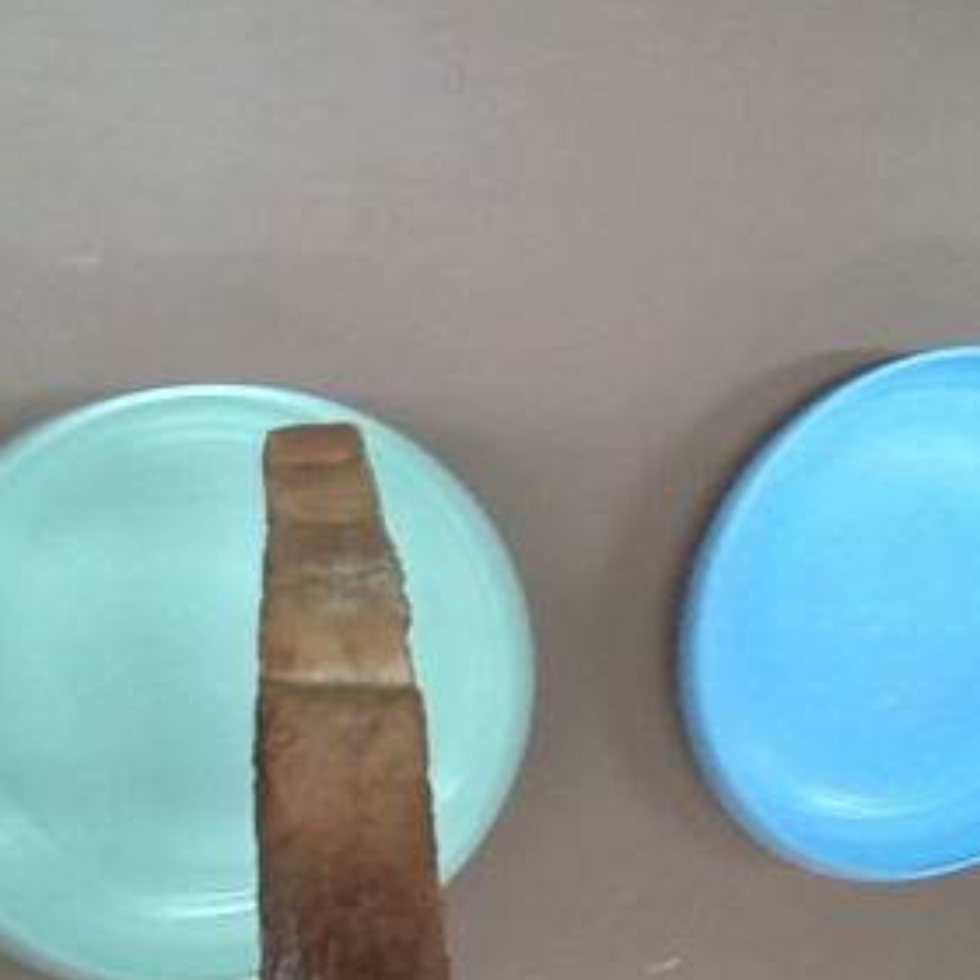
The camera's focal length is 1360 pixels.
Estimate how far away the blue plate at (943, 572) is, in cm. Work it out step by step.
Actual size ~ 19.6 cm
Edge pixels: (934, 355), (934, 873)
Size in pixels = 873 - 355 = 518 px
Depth = focal length * actual size / size in pixels = 1360 * 19.6 / 518 = 51.5 cm
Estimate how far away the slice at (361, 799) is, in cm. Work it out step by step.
Actual size ~ 1.6 cm
Edge pixels: (258, 804), (429, 796)
Size in pixels = sqrt((429 - 258)**2 + (804 - 796)**2) = 171 px
Depth = focal length * actual size / size in pixels = 1360 * 1.6 / 171 = 12.7 cm
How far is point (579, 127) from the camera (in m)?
0.434
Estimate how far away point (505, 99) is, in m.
0.426
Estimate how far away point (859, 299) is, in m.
0.473
